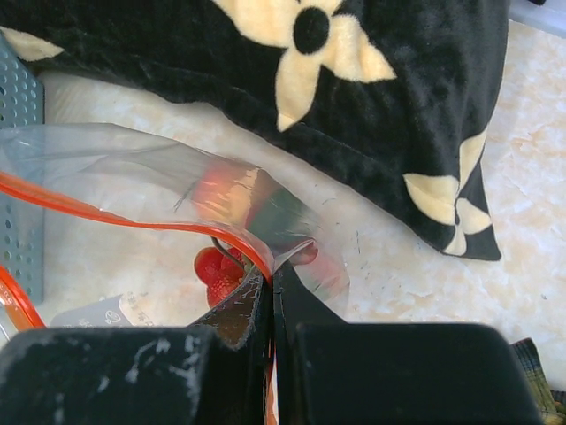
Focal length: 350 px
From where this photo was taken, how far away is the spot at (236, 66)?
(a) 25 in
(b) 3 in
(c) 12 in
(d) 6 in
c
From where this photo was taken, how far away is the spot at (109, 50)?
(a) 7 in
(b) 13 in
b
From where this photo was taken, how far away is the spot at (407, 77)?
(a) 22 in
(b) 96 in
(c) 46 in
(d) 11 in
d
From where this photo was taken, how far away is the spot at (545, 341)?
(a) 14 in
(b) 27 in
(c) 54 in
a
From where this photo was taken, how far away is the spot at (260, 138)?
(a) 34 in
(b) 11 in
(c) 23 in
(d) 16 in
d
